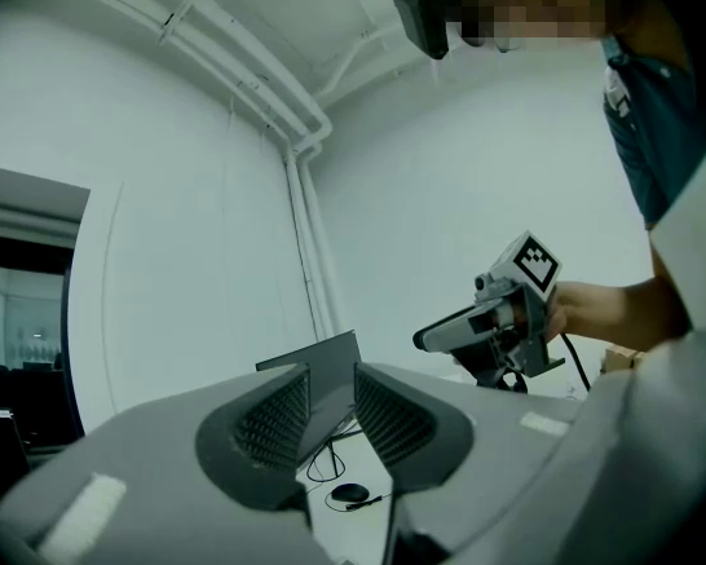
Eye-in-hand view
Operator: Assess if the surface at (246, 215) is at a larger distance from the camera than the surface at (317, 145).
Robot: no
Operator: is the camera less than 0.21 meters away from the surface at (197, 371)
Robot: no
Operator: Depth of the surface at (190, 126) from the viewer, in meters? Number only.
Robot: 0.620
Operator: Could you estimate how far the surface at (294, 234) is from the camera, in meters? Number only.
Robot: 1.225
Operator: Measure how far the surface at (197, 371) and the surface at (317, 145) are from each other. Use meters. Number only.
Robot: 1.756
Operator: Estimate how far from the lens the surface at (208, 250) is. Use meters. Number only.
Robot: 0.655
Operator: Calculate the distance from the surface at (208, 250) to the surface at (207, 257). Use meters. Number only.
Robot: 0.036
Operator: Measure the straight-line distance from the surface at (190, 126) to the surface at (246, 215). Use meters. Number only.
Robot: 0.584
